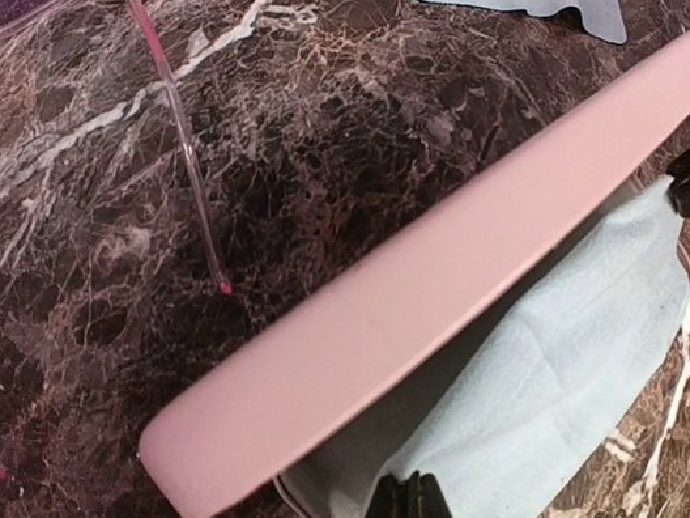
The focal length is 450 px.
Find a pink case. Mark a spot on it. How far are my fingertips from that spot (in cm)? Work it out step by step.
Where the fingertips would meet: pixel (408, 492), depth ≈ 9.2 cm
Pink case: pixel (358, 336), depth ≈ 5.3 cm
Forward = object depth − fingertip depth = 5.3 − 9.2 = -3.9 cm
Right of the fingertips ≈ -0.7 cm
Down from the fingertips ≈ -4.4 cm
Total distance = √(forward² + right² + down²) = √((-3.9)² + (-0.7)² + (-4.4)²) = 5.9 cm
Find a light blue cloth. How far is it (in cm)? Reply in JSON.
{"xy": [503, 415], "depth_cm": 11.4}
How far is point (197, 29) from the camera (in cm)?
14.3
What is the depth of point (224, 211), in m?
0.13
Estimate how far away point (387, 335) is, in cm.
5.4
